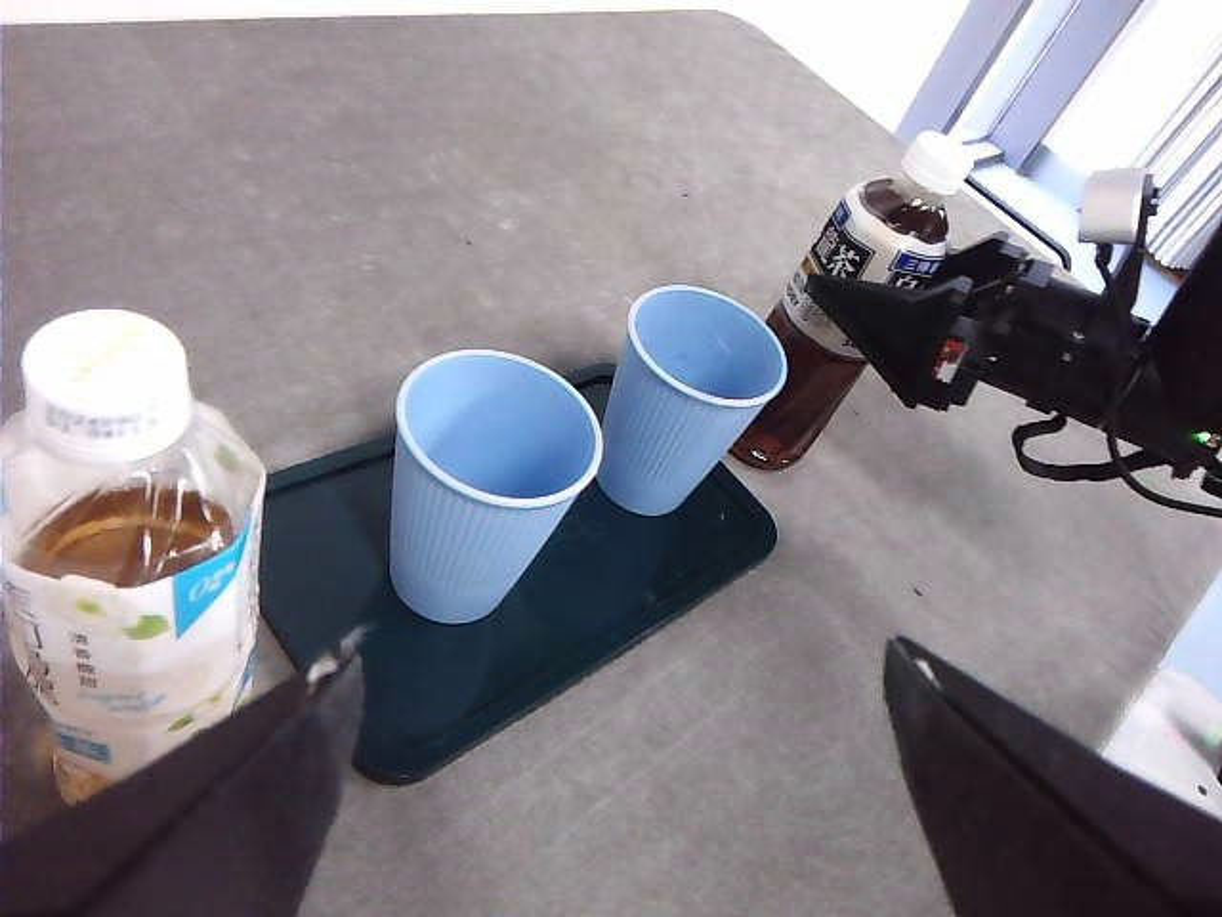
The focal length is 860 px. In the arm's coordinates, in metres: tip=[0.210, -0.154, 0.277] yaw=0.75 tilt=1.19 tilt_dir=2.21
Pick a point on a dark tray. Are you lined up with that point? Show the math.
Dark tray: at (571, 610)
Spot straight below the gripper: below the picture
Offset right in the picture ≈ 0.038 m
Offset up in the picture ≈ 0.192 m
Picture right, in the arm's axes = (cos(yaw), sin(yaw)) = (cos(0.75), sin(0.75)) = (0.732, 0.682)
Picture up, in the arm's axes = (-sin(yaw), cos(yaw)) = (-0.682, 0.732)
Move = offset right × picture right + offset up × picture up = 0.038 × (0.732, 0.682) + 0.192 × (-0.682, 0.732) = (-0.103, 0.166) m
Goal = tip + move = (0.210, -0.154) + (-0.103, 0.166) = (0.107, 0.012) m
Distance to move = √((-0.103)² + 0.166²) = 0.195 m
Lined up (within 0.02 m)? 0.195 ≥ 0.02, so no
